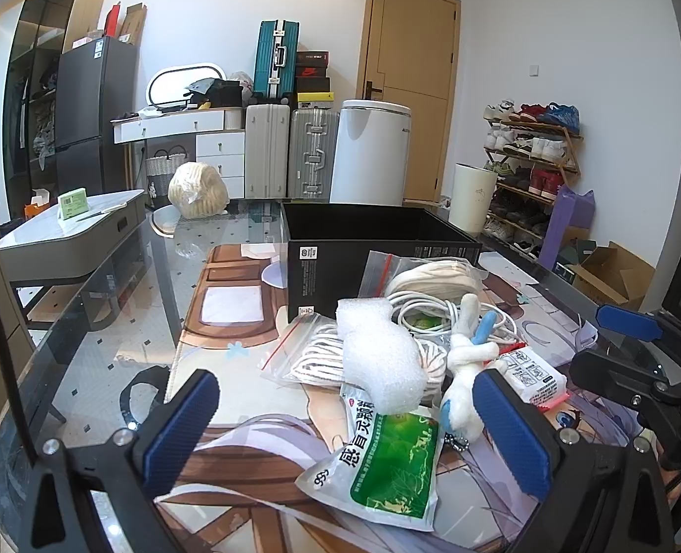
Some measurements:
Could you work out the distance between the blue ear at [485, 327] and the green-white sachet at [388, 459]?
11.4 centimetres
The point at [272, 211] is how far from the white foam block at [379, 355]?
47.3 centimetres
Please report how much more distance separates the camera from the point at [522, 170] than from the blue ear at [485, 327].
140.0 centimetres
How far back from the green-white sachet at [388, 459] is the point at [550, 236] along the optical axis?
117.9 centimetres
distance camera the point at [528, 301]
32.5 centimetres
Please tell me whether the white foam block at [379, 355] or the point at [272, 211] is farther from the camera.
the point at [272, 211]
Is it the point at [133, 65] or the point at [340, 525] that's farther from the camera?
the point at [133, 65]
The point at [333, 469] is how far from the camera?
12.3 centimetres
